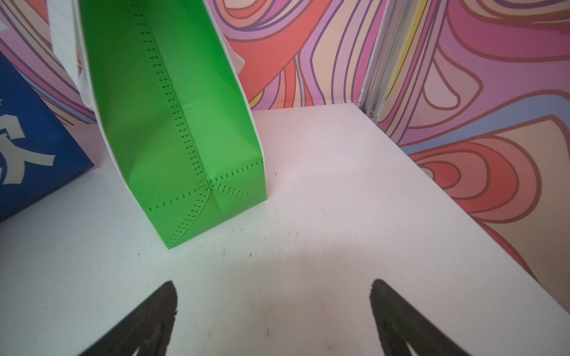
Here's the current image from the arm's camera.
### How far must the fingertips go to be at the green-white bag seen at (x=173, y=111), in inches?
I estimate 5.2 in.

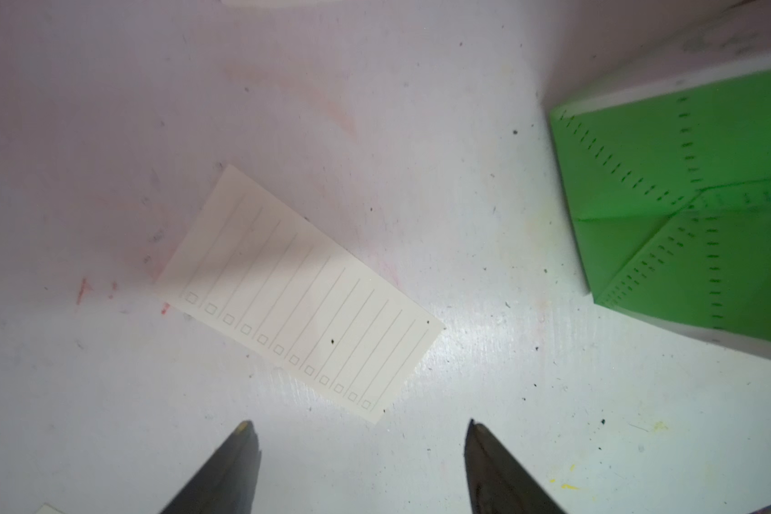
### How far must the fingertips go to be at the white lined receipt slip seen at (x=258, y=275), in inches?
I estimate 3.6 in.

